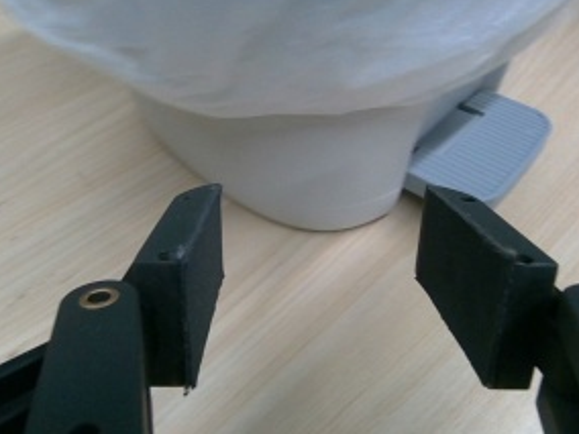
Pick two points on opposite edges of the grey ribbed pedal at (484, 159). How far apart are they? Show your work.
Physical size ≈ 4.0 cm
Endpoints: (440, 123), (512, 182)
Size in pixels = √((512 − 440)² + (182 − 123)²) = 93 px
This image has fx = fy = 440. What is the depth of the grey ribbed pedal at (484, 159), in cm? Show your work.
Depth = focal length × physical size ÷ size in pixels = 440 × 4.0 ÷ 93 = 18.9 cm
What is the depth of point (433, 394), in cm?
15.1
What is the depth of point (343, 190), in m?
0.175
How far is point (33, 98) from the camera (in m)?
0.277
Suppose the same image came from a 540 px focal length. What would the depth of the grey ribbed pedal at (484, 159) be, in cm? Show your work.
Depth = focal length × physical size ÷ size in pixels = 540 × 4.0 ÷ 93 = 23.2 cm
